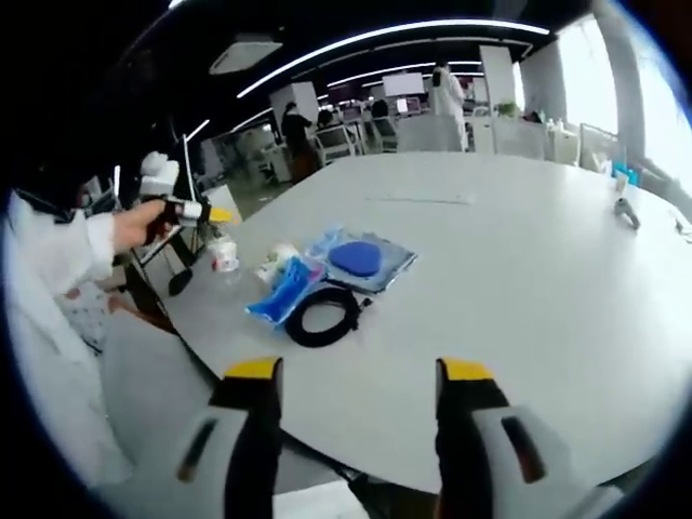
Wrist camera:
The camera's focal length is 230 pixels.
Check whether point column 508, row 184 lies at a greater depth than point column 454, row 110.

no

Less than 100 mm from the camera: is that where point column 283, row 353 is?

no

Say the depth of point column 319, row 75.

4240 mm

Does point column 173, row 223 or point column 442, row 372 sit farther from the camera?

point column 173, row 223

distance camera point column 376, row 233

487 mm

